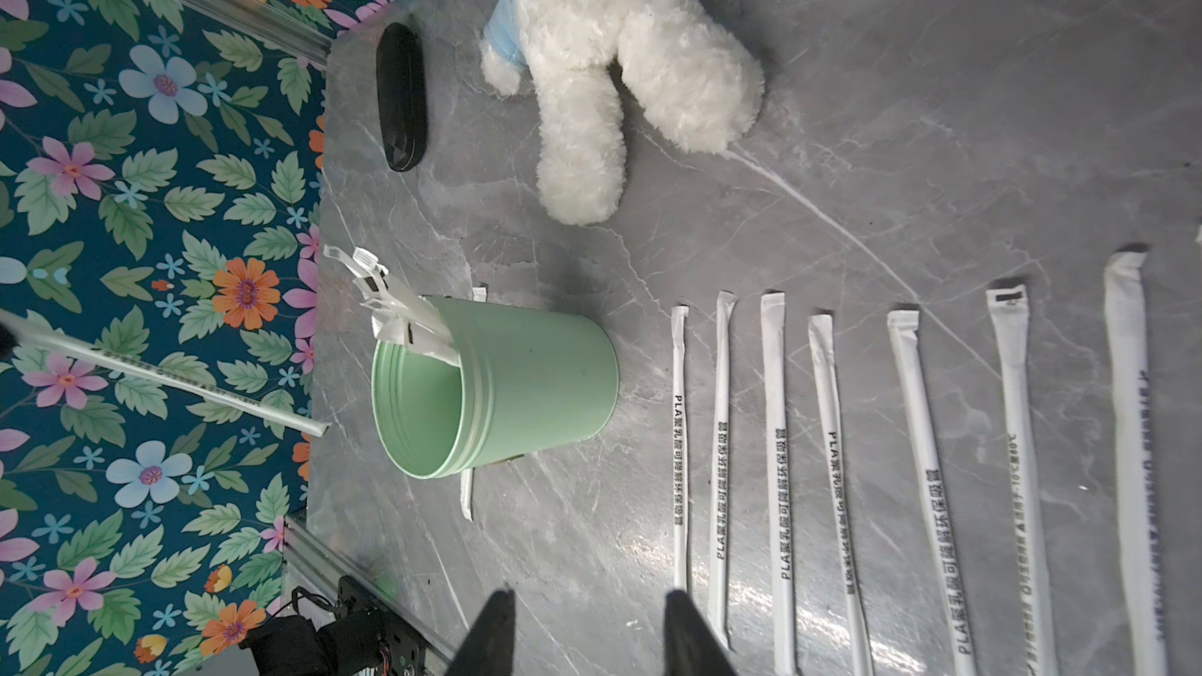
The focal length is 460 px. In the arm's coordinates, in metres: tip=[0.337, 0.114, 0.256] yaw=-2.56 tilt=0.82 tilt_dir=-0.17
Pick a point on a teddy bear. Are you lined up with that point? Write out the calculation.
Teddy bear: pixel (606, 61)
Going straight down, the gripper lands at: (819, 465)
Offset right in the picture: about -0.117 m
Offset up in the picture: about 0.257 m
Picture right, in the arm's axes = (cos(yaw), sin(yaw)) = (cos(-2.56), sin(-2.56)) = (-0.836, -0.549)
Picture up, in the arm's axes = (-sin(yaw), cos(yaw)) = (0.549, -0.836)
Move = offset right * picture right + offset up * picture up = -0.117 * (-0.836, -0.549) + 0.257 * (0.549, -0.836) = (0.239, -0.151) m
Target = tip + move = (0.337, 0.114) + (0.239, -0.151) = (0.576, -0.037) m
Distance to move = sqrt(0.239^2 + (-0.151)^2) = 0.283 m
Lined up (within 0.02 m)? 0.283 >= 0.02, so no
